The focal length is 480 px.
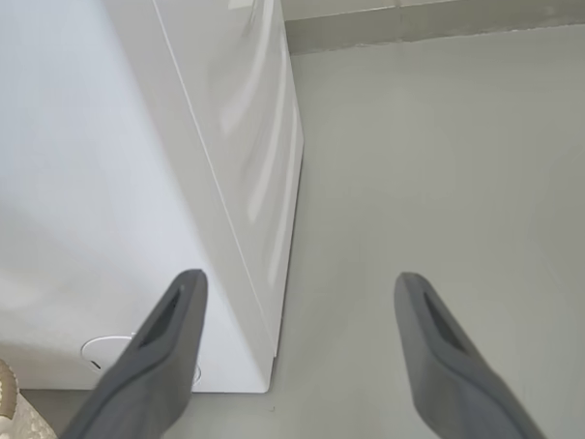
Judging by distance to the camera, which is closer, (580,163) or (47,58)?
(47,58)

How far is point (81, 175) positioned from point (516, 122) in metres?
0.580

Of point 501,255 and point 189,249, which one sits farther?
point 501,255

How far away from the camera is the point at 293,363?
0.464 m

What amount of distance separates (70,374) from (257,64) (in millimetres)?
334

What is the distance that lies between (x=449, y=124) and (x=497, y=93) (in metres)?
0.099

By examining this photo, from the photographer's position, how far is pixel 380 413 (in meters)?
0.412

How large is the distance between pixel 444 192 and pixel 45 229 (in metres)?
0.447

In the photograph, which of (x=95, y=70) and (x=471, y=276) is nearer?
(x=95, y=70)

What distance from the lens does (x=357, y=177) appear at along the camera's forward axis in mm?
623

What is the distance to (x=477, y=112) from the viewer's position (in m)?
0.661

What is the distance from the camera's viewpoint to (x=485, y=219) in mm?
537

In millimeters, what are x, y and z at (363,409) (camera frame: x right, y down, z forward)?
(63, 168, 418)

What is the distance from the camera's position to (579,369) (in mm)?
407

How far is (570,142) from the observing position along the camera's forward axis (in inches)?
23.28

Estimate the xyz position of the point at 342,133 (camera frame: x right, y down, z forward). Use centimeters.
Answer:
(7.5, -12.3, 68.5)

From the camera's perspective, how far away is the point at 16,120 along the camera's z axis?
0.731 ft

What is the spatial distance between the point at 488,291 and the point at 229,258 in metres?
0.287

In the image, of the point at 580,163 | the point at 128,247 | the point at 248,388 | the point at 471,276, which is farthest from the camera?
the point at 580,163

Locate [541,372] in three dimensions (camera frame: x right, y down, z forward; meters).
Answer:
(0.217, 0.134, 0.411)

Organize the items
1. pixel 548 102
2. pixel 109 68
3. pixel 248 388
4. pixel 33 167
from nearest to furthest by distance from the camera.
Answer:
pixel 109 68, pixel 33 167, pixel 248 388, pixel 548 102

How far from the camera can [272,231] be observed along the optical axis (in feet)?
1.509

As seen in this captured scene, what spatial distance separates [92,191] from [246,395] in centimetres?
27.5
